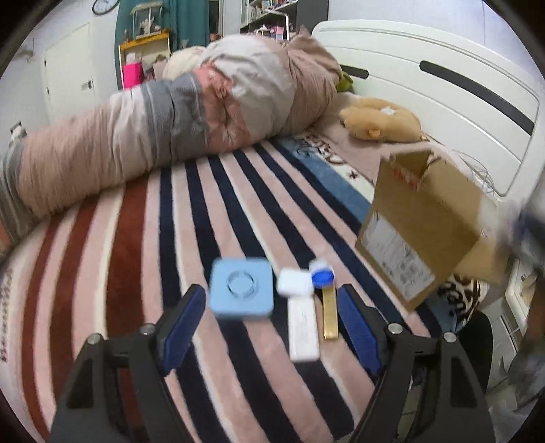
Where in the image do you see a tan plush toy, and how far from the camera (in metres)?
[382, 119], 0.464 metres

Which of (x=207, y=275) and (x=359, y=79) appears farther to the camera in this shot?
(x=359, y=79)

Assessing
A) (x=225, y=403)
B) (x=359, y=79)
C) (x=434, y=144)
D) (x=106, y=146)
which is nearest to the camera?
(x=225, y=403)

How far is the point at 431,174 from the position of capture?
0.937 feet

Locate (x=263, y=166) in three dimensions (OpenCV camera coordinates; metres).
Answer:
(-0.022, -0.166, 0.527)

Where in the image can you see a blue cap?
(323, 277)

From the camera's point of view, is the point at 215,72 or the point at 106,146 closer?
the point at 106,146

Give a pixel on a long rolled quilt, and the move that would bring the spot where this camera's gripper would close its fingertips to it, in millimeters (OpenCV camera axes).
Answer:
(164, 130), offset (-260, -277, 282)

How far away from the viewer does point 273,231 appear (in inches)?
14.27

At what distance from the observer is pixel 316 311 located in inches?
10.37

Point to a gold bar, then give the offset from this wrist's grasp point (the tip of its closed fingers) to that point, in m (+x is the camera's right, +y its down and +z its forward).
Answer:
(329, 315), offset (0.074, 0.074, 0.114)

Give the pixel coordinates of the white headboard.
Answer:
[443, 78]

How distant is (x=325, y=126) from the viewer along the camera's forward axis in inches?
25.34

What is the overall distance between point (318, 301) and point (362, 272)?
0.09 meters

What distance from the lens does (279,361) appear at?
0.21 metres

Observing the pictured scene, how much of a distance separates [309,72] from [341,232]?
1.576 feet

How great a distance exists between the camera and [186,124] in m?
0.44

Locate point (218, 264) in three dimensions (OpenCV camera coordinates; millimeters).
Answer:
(-74, 46, 279)

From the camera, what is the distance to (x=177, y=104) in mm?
408

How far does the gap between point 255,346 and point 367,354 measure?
0.19 meters

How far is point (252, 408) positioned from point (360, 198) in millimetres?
442

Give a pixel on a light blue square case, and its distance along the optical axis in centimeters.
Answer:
[241,293], 25.1 centimeters

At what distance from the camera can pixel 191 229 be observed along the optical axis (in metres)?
0.36
